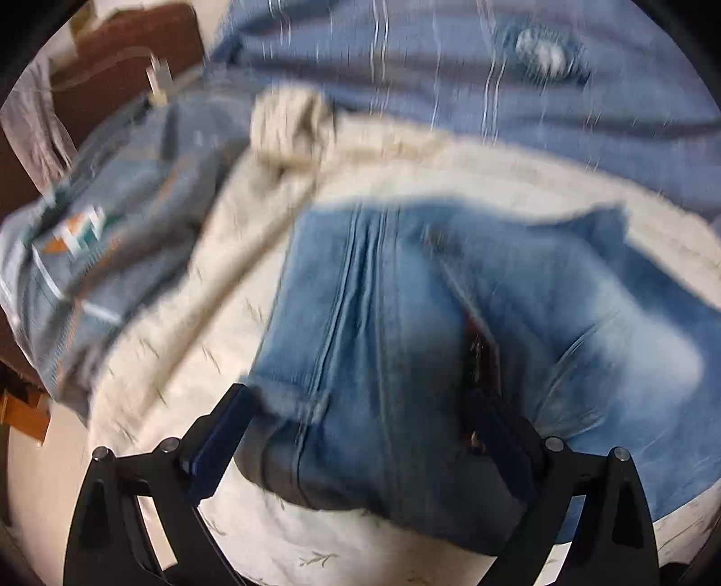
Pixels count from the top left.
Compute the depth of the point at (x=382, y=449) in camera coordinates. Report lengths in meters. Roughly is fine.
0.10
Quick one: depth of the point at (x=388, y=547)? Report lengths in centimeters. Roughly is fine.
11
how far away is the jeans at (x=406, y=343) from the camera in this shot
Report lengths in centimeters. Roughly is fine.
12
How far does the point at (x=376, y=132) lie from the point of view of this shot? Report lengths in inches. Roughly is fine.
12
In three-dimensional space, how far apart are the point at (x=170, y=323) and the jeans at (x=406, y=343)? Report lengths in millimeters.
171
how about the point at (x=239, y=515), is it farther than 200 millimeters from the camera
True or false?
False.
